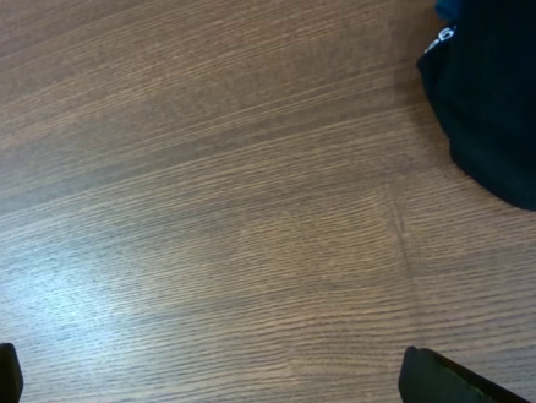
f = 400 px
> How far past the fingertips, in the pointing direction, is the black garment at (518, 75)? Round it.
Approximately 14 cm.
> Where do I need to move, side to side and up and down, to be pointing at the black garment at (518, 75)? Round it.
15 cm to the right and 5 cm up, roughly.
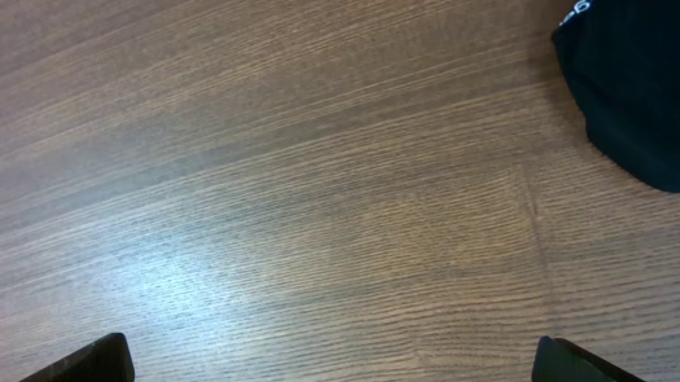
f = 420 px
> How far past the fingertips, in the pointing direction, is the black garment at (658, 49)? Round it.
Approximately 14 cm.
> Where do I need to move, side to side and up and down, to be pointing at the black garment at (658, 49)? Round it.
15 cm to the right and 5 cm up, roughly.
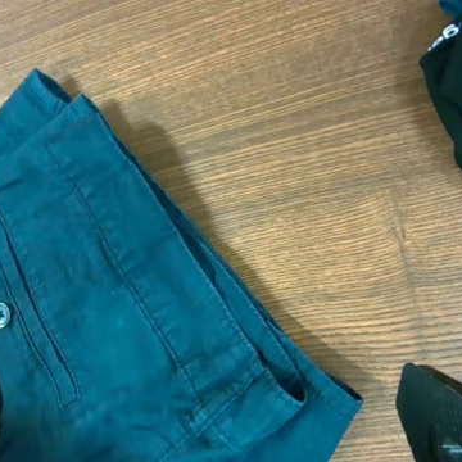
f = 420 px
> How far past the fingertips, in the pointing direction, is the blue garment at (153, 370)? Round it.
Approximately 10 cm.
